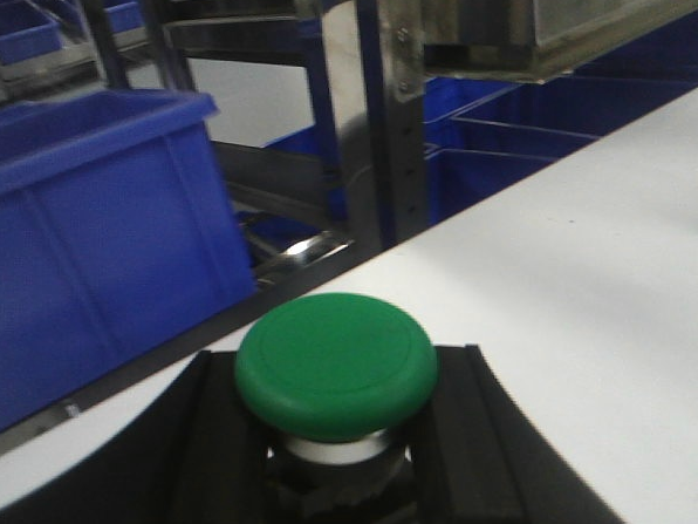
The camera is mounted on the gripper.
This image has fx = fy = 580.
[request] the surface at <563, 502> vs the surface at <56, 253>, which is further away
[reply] the surface at <56, 253>
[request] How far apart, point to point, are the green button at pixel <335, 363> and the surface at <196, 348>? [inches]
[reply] 16.0 inches
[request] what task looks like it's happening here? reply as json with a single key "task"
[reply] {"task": "holding or moving a round green-topped object with a dark gripper"}
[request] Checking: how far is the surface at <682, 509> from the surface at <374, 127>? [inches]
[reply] 16.8 inches
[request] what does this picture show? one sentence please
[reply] a round, glossy green-topped object sits at a dark gripper over a pale surface, with blue bins and a metal frame behind it.
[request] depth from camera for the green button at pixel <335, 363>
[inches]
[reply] 4.3 inches
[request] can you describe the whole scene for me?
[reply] in the foreground there's a shiny green rounded top with a silvery band under it, right by dark gripper parts. behind it is a smooth whitish surface, and further back are blue bins and metal framing. the view is tilted, so everything in the background slopes.
